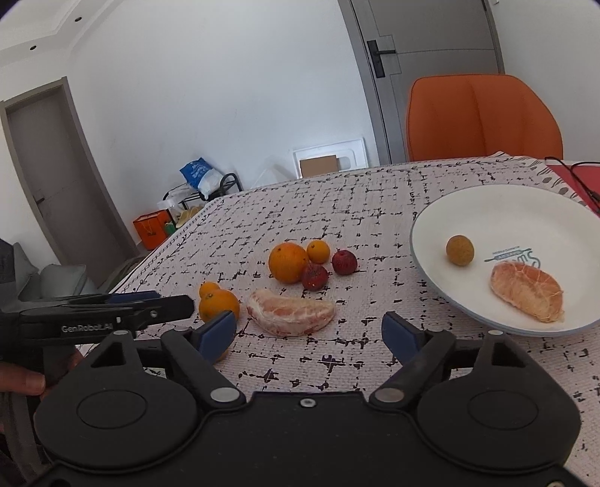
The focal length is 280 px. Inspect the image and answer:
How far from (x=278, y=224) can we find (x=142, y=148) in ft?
7.455

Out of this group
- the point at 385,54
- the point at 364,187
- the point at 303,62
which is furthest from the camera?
the point at 303,62

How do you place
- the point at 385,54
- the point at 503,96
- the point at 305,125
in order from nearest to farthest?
the point at 503,96 → the point at 385,54 → the point at 305,125

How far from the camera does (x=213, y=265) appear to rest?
344 millimetres

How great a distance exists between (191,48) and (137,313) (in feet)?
6.739

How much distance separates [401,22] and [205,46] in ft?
4.122

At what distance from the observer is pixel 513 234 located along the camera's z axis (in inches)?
8.96

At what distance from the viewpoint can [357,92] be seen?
4.756 feet

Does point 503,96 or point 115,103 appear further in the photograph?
point 115,103

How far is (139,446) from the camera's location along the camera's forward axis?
0.113 feet

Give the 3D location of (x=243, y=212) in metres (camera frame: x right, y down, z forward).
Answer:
(-0.114, -0.063, 0.488)

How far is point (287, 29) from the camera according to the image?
1.300 meters

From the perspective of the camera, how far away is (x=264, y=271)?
0.310m

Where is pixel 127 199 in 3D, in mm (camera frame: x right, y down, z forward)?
(-1820, -479, 2372)

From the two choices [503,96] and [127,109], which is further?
[127,109]

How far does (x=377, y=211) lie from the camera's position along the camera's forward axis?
34.8 centimetres

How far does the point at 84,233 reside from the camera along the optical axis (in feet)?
6.520

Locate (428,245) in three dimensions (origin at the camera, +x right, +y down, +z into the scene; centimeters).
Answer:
(10.3, -0.2, 22.4)

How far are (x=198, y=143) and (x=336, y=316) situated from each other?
204.1cm

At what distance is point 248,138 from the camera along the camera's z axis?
1.788 m

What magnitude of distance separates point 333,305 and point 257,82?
175.0 centimetres

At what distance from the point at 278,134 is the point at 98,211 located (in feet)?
6.312

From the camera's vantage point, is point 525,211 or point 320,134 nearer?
point 525,211
